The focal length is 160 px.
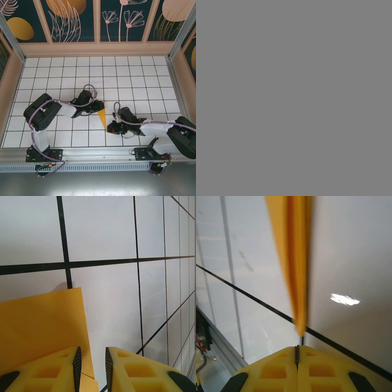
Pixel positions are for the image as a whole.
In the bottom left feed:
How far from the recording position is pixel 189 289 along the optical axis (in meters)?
0.42

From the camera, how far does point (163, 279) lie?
0.25 m

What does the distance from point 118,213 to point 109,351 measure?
4.54 inches

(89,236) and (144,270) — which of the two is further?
(144,270)

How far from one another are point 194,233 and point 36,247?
19.85 inches

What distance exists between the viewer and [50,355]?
7.7 cm

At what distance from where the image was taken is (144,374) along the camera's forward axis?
7.2 cm

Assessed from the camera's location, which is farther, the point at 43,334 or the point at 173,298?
the point at 173,298

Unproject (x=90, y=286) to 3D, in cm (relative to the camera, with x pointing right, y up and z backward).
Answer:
(-0.5, 0.5, -11.4)

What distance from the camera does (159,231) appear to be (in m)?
0.23

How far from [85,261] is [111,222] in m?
0.05

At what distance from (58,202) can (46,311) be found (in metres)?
0.06

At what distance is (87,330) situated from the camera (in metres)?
0.11

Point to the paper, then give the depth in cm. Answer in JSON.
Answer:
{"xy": [22, 326], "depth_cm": 7.1}

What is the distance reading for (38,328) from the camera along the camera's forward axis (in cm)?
7.7

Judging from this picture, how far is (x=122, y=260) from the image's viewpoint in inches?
5.82

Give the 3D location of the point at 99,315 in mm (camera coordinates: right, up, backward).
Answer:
(1, -17, -123)

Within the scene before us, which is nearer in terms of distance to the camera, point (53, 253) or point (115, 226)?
point (53, 253)
